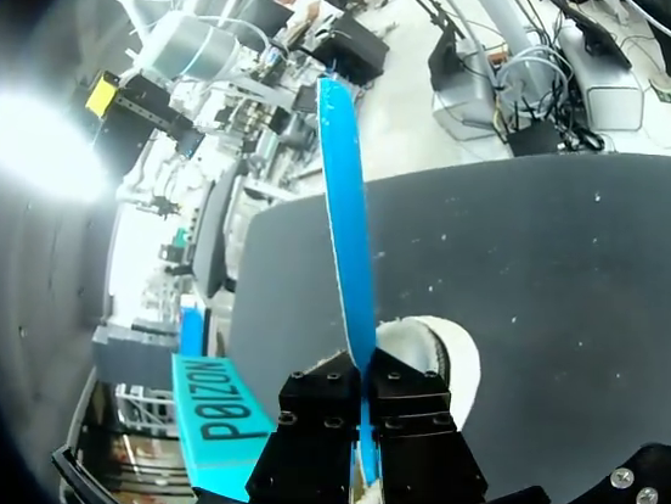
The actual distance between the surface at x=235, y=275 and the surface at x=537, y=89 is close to 152.0 centimeters.
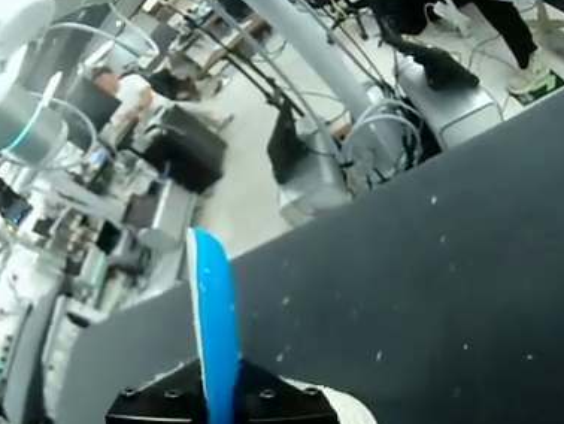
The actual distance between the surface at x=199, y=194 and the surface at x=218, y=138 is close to 48.1 centimeters.
